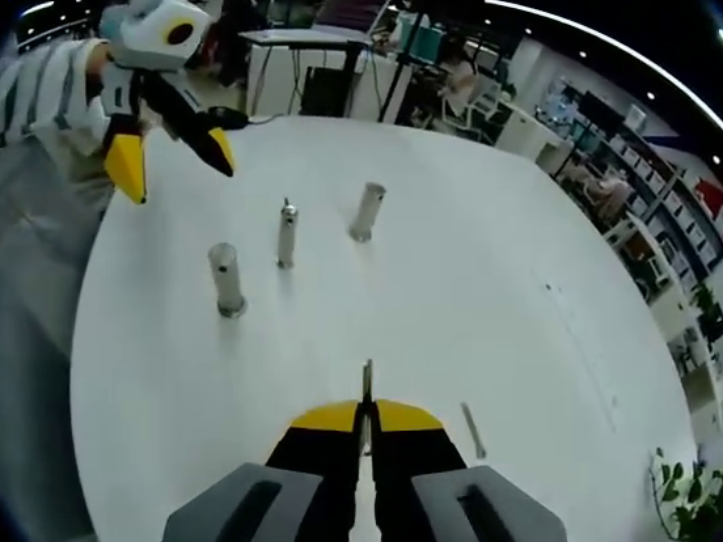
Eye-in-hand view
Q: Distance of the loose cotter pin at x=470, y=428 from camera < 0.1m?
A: no
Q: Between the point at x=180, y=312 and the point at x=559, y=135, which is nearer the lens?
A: the point at x=180, y=312
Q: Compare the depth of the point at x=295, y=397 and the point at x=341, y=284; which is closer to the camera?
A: the point at x=295, y=397
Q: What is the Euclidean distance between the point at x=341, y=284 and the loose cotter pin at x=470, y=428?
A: around 0.178m
